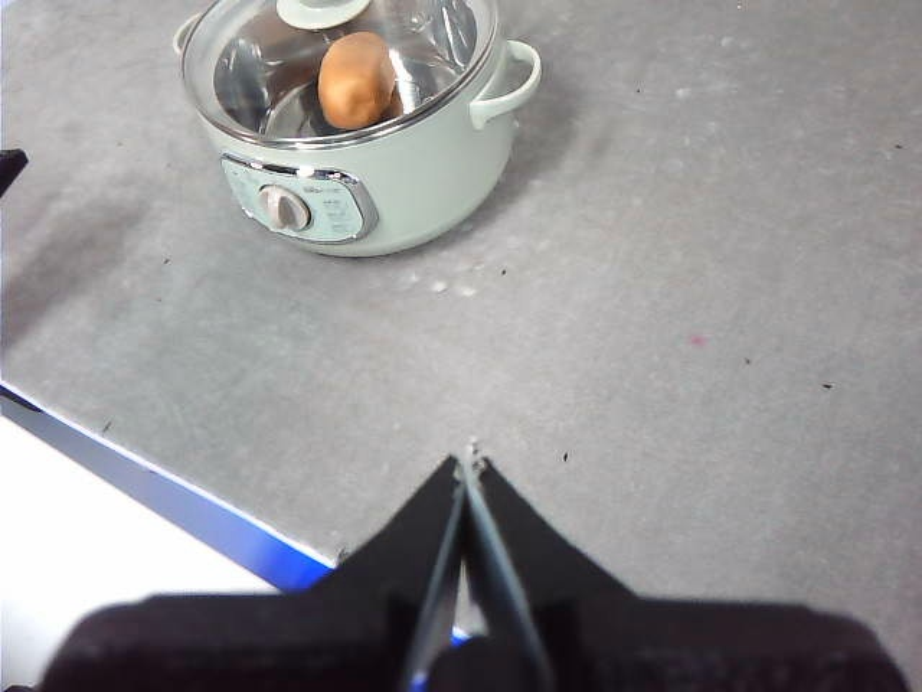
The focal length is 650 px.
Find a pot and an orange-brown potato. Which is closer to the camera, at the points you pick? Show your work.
Pot: at (362, 160), depth ≈ 44.1 cm
Orange-brown potato: at (356, 80), depth ≈ 51.5 cm
Compare the depths: 44.1 < 51.5
Closer: pot
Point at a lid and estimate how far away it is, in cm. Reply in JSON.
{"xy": [411, 43], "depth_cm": 56.1}
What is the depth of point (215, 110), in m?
0.472
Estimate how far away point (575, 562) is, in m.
0.089
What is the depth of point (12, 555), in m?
0.454
